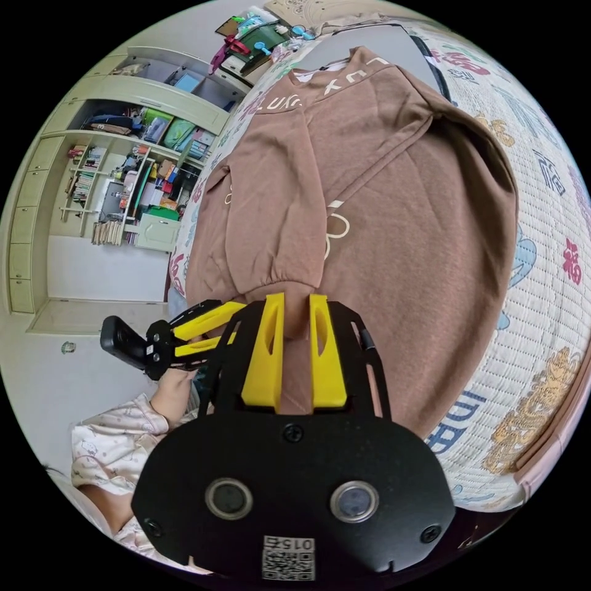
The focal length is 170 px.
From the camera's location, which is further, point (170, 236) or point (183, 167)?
point (170, 236)

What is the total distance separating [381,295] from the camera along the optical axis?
183 millimetres

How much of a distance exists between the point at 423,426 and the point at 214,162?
1.115 meters

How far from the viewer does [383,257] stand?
7.16 inches

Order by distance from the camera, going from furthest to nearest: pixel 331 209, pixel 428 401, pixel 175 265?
pixel 175 265, pixel 331 209, pixel 428 401

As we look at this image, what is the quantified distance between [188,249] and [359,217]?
2.398 feet

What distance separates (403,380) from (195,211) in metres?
0.938

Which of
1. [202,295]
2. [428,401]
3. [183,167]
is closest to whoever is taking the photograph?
[428,401]

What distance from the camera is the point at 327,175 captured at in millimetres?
227

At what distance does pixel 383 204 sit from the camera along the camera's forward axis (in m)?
0.179

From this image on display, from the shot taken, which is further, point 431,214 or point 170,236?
point 170,236

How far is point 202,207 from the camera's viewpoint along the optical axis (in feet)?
1.778

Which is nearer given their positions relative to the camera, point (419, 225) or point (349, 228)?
point (419, 225)

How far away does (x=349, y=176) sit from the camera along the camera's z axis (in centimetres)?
20.4

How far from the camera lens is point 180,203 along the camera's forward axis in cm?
247.7

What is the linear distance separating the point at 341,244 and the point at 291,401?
0.839 ft

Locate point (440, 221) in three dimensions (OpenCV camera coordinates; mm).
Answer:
(162, -84, 138)

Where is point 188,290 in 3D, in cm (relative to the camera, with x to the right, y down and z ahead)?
(-38.6, -3.1, 57.6)

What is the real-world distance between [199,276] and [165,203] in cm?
287.1

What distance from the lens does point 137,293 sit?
2.580m

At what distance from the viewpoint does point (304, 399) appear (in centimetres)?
24.4

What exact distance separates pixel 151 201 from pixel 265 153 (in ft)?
9.823

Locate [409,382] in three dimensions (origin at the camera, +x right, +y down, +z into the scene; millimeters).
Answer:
(133, 96, 159)
